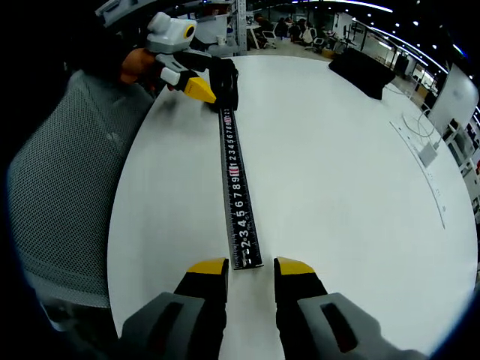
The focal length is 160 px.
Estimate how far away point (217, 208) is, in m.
0.166
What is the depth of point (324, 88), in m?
0.310
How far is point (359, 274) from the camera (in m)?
0.119
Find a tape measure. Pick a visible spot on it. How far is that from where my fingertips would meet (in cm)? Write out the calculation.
Where the fingertips would meet: at (250, 257), depth ≈ 12.5 cm
Tape measure: at (241, 223), depth ≈ 14.3 cm
Ahead = object depth − fingertip depth = 14.3 − 12.5 = 1.8 cm
Right of the fingertips ≈ -0.8 cm
Down from the fingertips ≈ -2.6 cm
Distance = √(ahead² + right² + down²) = √(1.8² + (-0.8)² + (-2.6)²) = 3.3 cm
